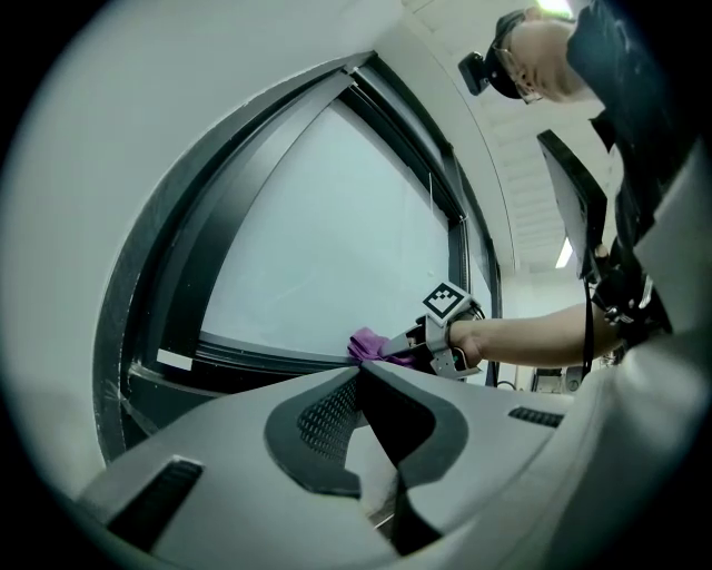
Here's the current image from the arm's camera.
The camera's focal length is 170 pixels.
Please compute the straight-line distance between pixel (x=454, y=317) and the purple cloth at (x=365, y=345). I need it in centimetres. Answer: Estimated: 17.5 centimetres.
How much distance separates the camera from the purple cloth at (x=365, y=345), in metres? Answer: Looks like 0.324 metres.
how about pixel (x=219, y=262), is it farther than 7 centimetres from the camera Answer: Yep
